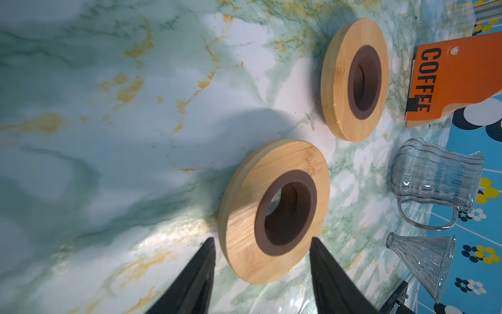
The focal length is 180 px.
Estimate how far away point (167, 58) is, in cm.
9.3
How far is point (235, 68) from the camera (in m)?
0.116
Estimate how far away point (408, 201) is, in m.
0.294
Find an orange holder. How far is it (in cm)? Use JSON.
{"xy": [456, 78], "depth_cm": 25.0}
